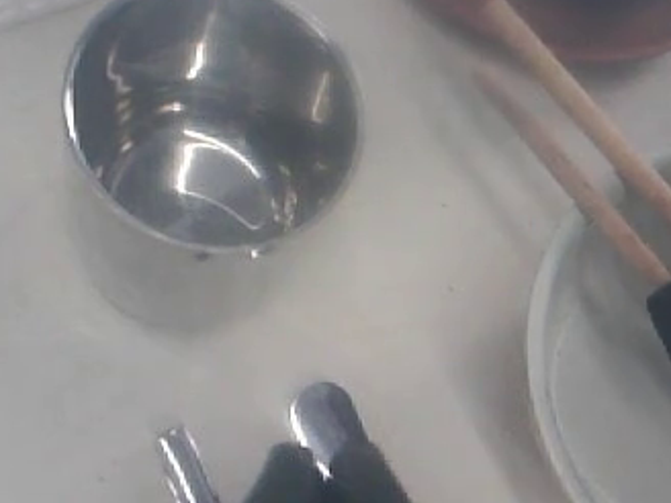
### need distance the point at (631, 232) to the point at (262, 131)
[inches] Return JSON.
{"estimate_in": 4.3}

### What's the depth of the point at (631, 232) in this frame? [inches] Return JSON.
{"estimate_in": 11.4}

### How far does the point at (54, 456) lie from the point of view of this shot? [inches] Return JSON.
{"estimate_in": 10.8}

### Could you estimate how far the point at (262, 131) is from the camera? [inches] Return JSON.
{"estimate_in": 11.6}

